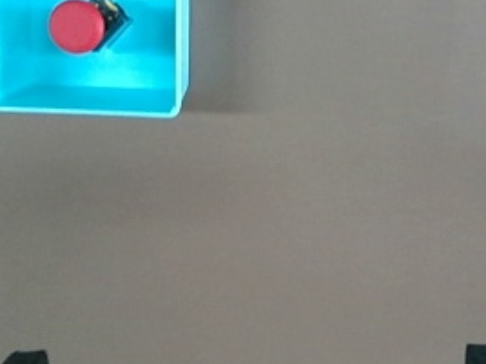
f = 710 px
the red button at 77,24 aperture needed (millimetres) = 38
